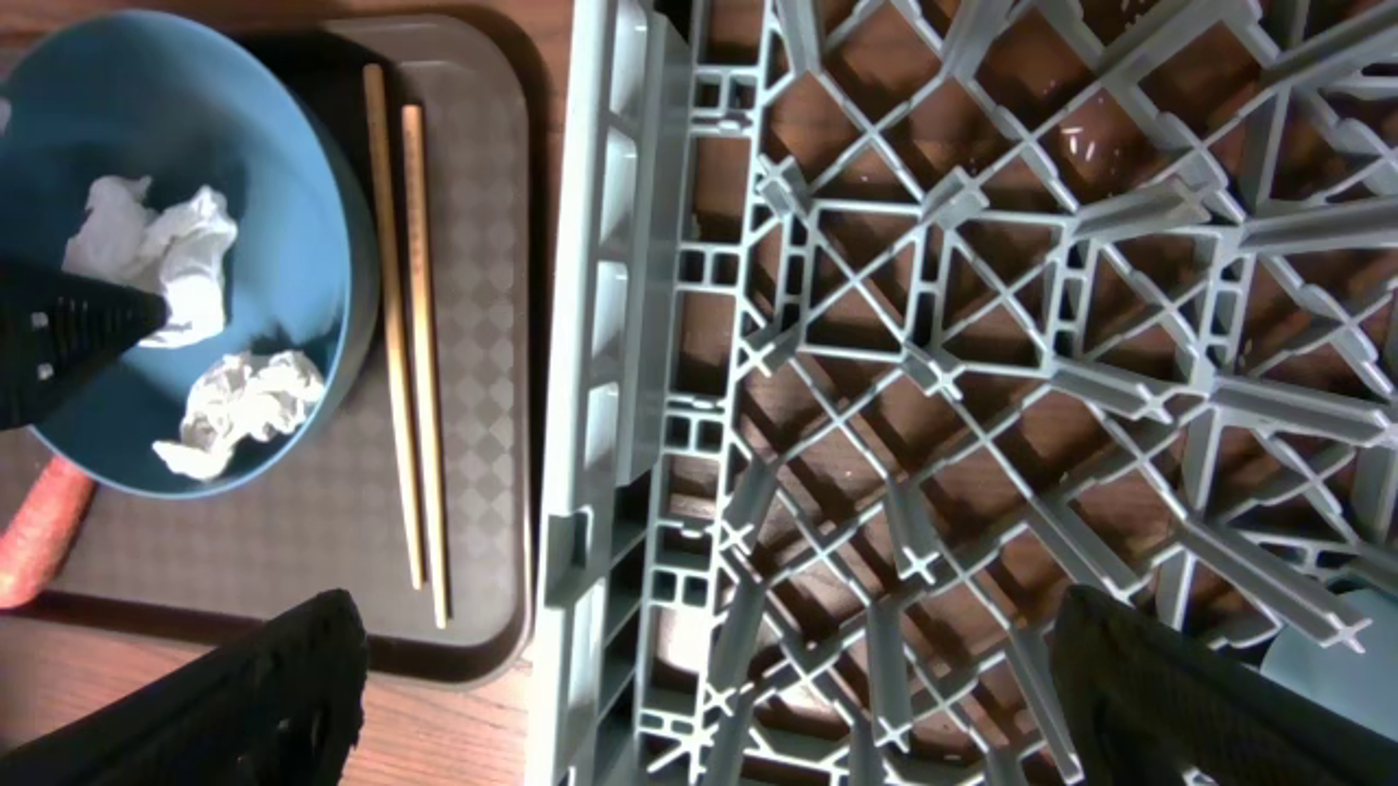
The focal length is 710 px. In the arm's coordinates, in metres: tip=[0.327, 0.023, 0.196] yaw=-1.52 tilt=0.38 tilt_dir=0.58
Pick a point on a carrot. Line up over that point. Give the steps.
Carrot: pixel (36, 538)
Going straight down, the gripper lands at: (793, 426)
Error right in the image ≈ -0.383 m
Error up in the image ≈ -0.069 m
Image right, in the arm's axes = (cos(yaw), sin(yaw)) = (cos(-1.52), sin(-1.52)) = (0.051, -0.999)
Image up, in the arm's axes = (-sin(yaw), cos(yaw)) = (0.999, 0.051)
Move = error right * image right + error up * image up = -0.383 * (0.051, -0.999) + (-0.069) * (0.999, 0.051) = (-0.088, 0.379) m
Goal = tip + move = (0.327, 0.023) + (-0.088, 0.379) = (0.239, 0.402) m
Distance to move = sqrt((-0.088)^2 + 0.379^2) = 0.389 m
Already lined up (within 0.02 m)? 0.389 >= 0.02, so no
